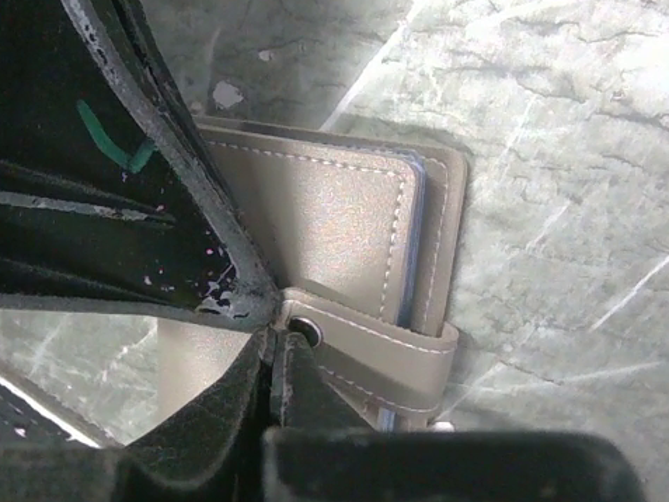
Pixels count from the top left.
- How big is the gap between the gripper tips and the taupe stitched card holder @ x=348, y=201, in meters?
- Around 0.039 m.
